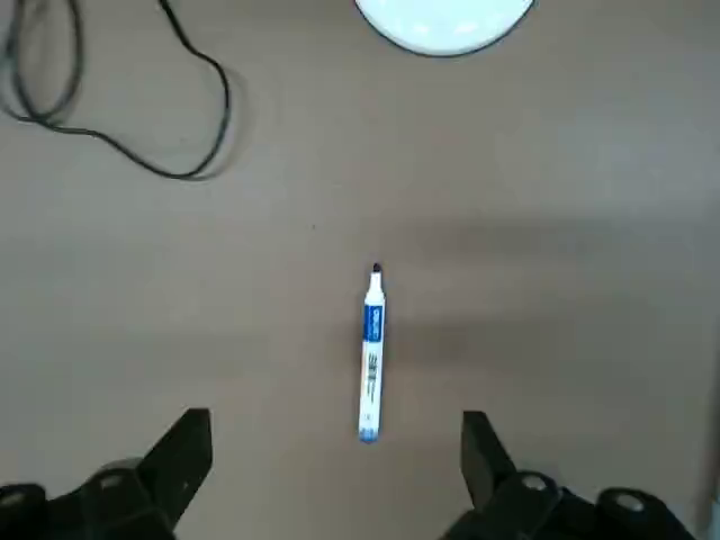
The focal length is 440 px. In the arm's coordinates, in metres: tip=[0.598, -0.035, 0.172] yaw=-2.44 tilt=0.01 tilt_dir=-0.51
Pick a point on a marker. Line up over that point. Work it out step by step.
Marker: at (371, 381)
Spot straight below the gripper: (355, 315)
Error right in the picture ≈ 0.013 m
Error up in the picture ≈ -0.049 m
Picture right, in the arm's axes = (cos(yaw), sin(yaw)) = (cos(-2.44), sin(-2.44)) = (-0.764, -0.645)
Picture up, in the arm's axes = (-sin(yaw), cos(yaw)) = (0.645, -0.764)
Move = error right × picture right + error up × picture up = 0.013 × (-0.764, -0.645) + (-0.049) × (0.645, -0.764) = (-0.042, 0.029) m
Target = tip + move = (0.598, -0.035) + (-0.042, 0.029) = (0.556, -0.006) m
Distance to move = √((-0.042)² + 0.029²) = 0.051 m
Lined up before moving (within 0.02 m)? 0.051 ≥ 0.02, so no
